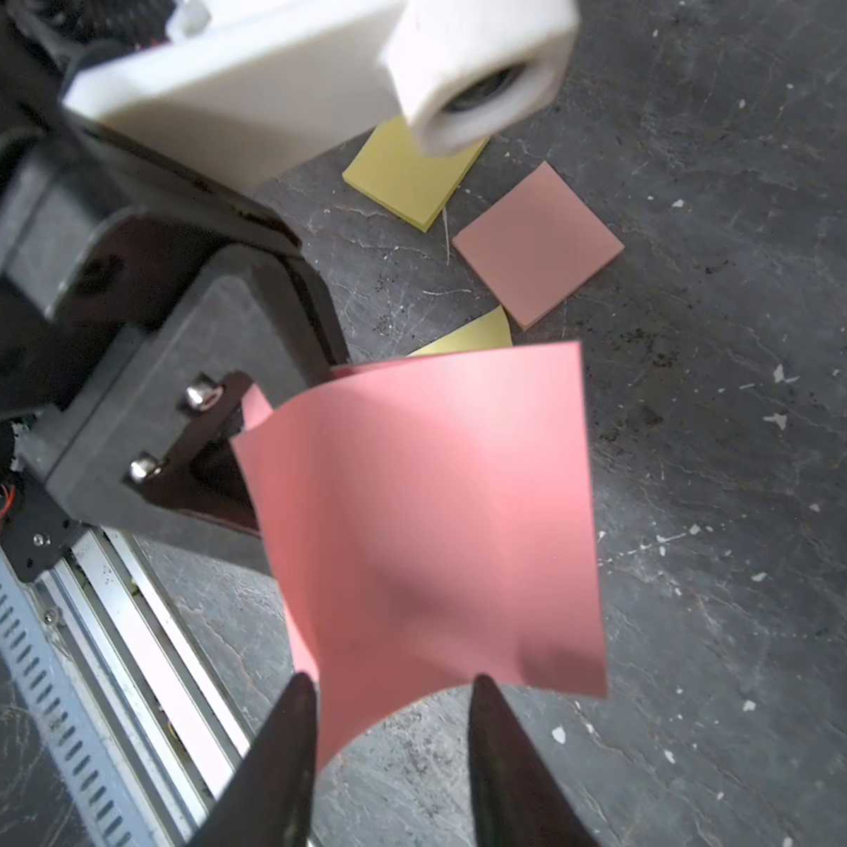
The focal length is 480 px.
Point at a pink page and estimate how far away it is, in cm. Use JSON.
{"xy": [419, 474], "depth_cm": 9.7}
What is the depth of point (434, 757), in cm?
28.1
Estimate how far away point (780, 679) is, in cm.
24.8
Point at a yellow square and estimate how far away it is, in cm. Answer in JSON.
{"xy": [405, 181], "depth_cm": 33.1}
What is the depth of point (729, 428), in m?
0.269
